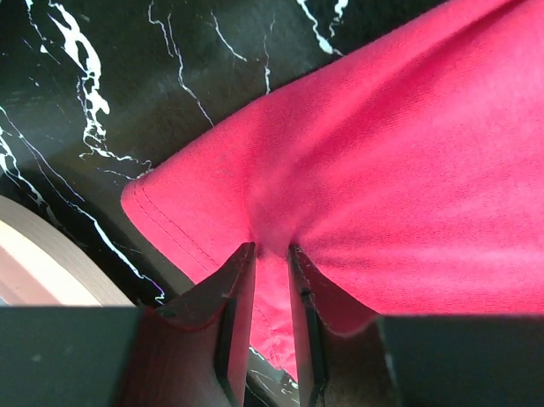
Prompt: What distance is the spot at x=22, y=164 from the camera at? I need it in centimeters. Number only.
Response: 21.4

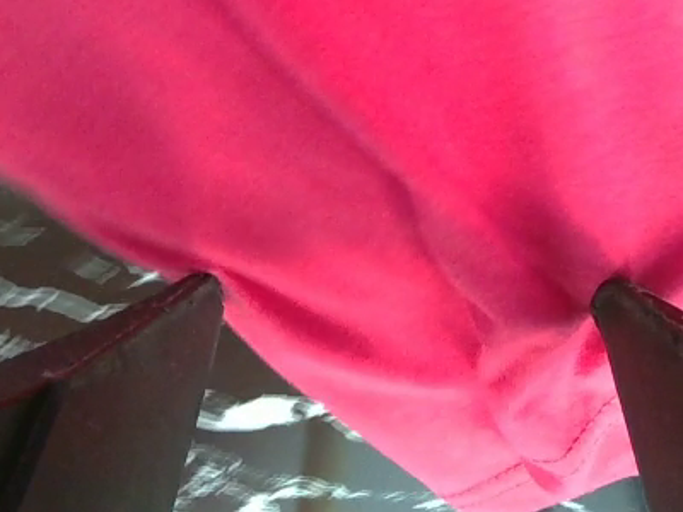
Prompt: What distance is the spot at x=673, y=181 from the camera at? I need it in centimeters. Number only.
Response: 12.4

